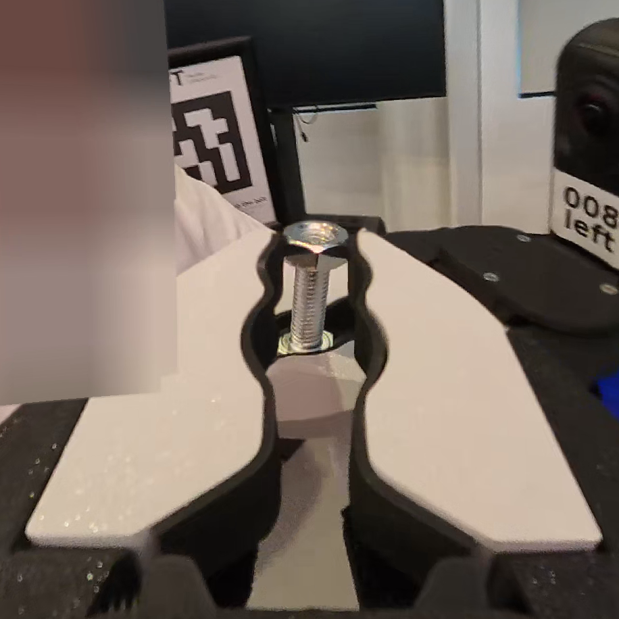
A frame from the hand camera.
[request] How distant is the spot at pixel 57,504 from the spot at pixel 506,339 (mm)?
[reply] 71 mm
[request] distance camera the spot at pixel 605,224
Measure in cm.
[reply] 18.9 cm
